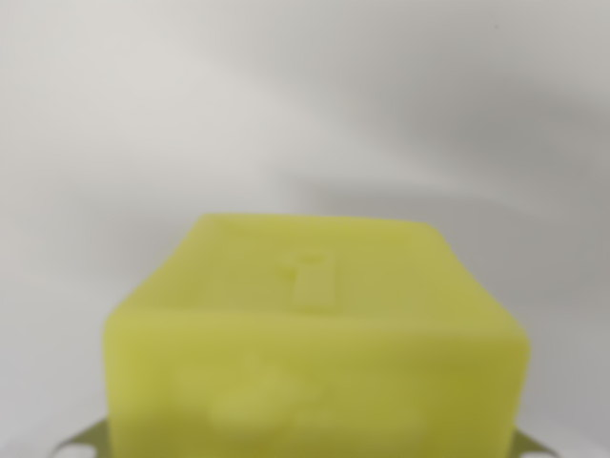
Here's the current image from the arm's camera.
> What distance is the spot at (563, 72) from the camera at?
5.9 inches from the camera.
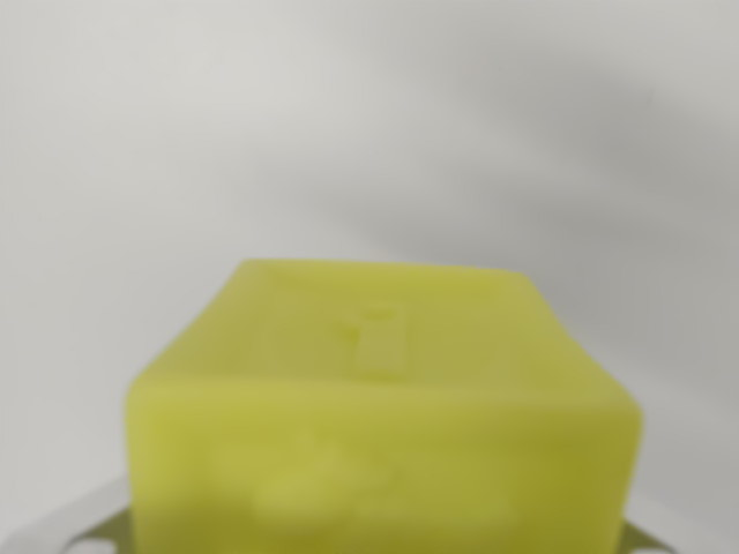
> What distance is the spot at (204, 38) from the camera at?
11.1 inches from the camera.
